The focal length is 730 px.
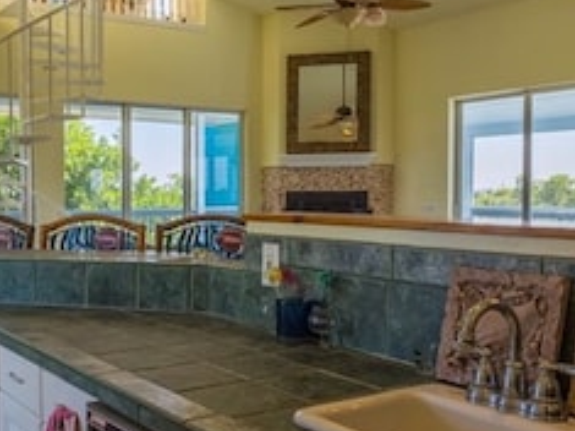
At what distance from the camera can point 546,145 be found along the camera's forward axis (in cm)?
739

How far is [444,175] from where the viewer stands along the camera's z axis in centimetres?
805

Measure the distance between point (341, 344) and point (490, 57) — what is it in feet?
20.8

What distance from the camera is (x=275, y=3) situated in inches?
323

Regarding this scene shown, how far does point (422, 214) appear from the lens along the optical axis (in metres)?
8.34

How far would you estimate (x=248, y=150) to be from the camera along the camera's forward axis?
8.58 metres

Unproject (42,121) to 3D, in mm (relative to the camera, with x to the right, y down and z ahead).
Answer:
(-2133, -825, 6086)

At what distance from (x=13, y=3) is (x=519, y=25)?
15.8 ft

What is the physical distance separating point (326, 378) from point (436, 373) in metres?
0.23

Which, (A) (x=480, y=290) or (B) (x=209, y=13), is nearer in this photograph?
(A) (x=480, y=290)

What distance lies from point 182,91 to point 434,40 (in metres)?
2.70

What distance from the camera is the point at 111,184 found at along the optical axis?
773 cm

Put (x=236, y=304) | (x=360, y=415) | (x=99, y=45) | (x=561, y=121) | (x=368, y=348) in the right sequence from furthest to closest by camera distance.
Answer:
(x=561, y=121) > (x=99, y=45) > (x=236, y=304) > (x=368, y=348) > (x=360, y=415)

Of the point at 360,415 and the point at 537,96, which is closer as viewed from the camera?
the point at 360,415

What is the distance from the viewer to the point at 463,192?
8.09 meters

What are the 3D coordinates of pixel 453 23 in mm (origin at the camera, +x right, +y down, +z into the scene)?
(1627, -1971, 7997)

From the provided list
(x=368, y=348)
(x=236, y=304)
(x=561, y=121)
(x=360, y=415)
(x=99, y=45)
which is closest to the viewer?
(x=360, y=415)

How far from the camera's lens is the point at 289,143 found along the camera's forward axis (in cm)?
830

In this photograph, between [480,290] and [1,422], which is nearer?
[480,290]

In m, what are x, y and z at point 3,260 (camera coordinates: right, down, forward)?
(-1.01, 0.16, 2.46)

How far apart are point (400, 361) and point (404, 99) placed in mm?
6908

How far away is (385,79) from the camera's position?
27.4 ft

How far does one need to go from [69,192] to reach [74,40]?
5.74ft
